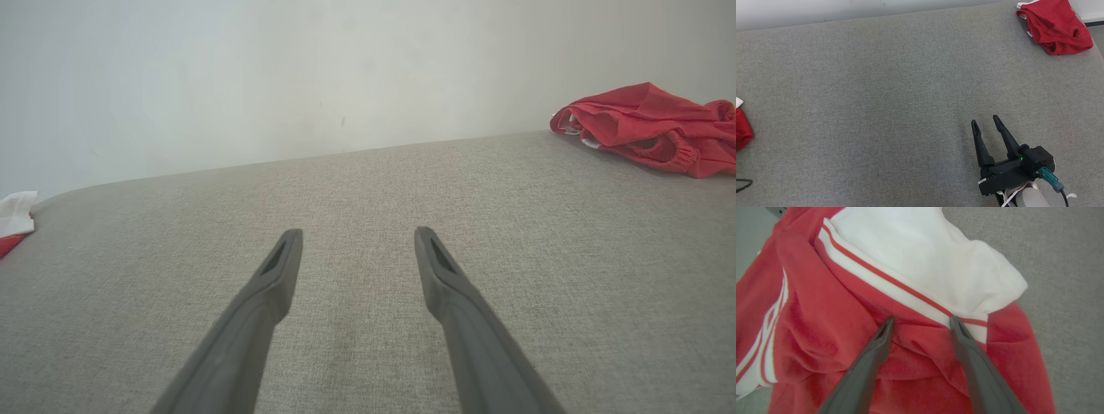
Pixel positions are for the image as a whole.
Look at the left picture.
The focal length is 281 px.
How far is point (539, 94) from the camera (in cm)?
45.7
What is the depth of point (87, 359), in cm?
17.3
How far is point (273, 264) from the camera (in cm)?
9.5
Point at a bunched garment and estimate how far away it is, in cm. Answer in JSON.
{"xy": [650, 129], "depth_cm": 22.7}
